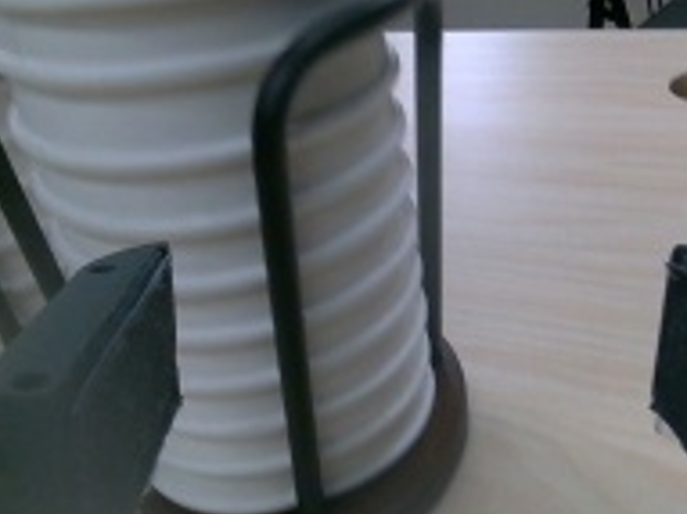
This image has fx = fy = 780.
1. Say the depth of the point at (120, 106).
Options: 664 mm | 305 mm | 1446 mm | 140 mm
140 mm
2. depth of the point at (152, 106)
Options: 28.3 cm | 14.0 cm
14.0 cm
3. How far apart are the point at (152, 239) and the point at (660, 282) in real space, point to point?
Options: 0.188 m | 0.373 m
0.188 m
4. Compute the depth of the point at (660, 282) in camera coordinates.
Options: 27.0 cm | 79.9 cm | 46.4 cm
27.0 cm
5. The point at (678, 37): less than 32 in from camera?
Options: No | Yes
Yes
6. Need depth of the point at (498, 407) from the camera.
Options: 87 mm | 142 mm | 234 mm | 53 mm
234 mm
